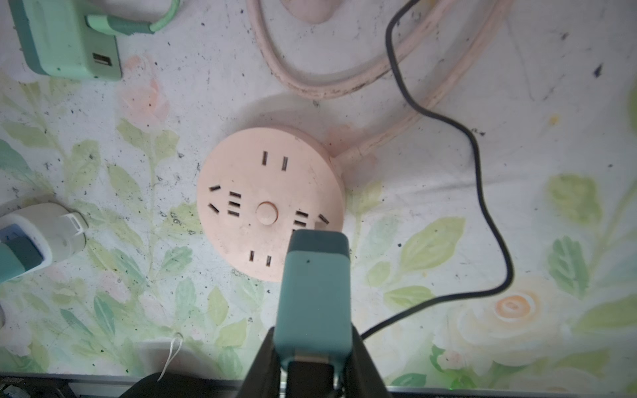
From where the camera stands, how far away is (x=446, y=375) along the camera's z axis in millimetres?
198

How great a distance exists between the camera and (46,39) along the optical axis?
0.14m

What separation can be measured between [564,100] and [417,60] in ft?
0.28

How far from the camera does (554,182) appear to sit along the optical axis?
13.9 centimetres

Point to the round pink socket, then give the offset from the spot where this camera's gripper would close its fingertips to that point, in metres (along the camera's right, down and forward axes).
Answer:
[262, 179], offset (-0.030, -0.068, 0.045)

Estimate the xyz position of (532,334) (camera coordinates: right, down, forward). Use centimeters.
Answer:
(17.3, 9.0, 17.4)

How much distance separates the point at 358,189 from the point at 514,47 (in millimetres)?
111

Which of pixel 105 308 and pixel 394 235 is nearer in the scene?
pixel 394 235

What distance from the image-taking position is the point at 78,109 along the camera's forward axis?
0.581ft

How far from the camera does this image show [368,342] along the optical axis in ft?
0.67

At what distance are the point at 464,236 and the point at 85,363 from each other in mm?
468

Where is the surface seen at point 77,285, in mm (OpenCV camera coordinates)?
(-260, 77, 246)

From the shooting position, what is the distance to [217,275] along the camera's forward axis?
0.21m

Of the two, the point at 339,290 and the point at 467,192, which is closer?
the point at 339,290

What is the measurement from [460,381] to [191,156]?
0.930 ft

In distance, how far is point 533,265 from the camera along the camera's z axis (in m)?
0.16

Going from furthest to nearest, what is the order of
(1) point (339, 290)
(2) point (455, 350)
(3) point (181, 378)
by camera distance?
(3) point (181, 378) → (2) point (455, 350) → (1) point (339, 290)

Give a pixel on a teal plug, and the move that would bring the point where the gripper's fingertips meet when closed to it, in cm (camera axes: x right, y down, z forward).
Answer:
(315, 286), offset (0.2, -2.5, -1.4)

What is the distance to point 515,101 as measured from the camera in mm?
129
